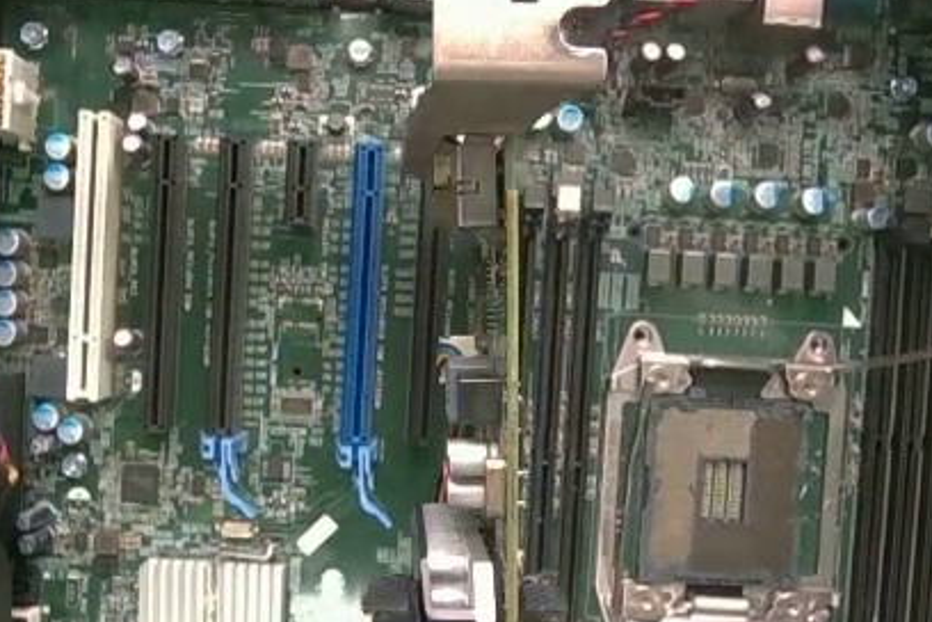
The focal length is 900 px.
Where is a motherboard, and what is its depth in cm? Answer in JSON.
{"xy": [254, 323], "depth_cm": 27.9}
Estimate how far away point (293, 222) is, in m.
0.269
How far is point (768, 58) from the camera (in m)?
0.280
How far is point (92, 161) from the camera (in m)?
0.265
